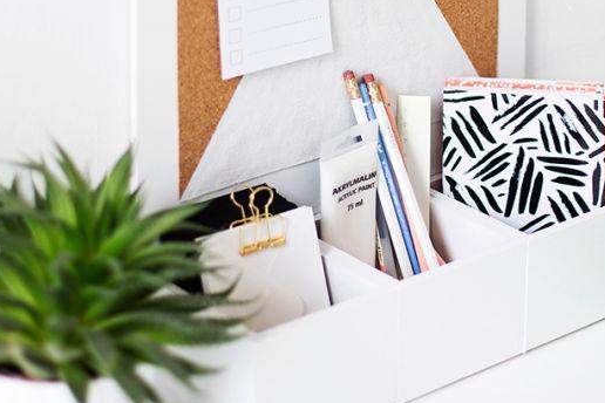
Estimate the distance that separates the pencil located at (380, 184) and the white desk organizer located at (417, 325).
The vector from the pencil located at (380, 184) to the white desk organizer located at (417, 325) has a length of 13 cm.
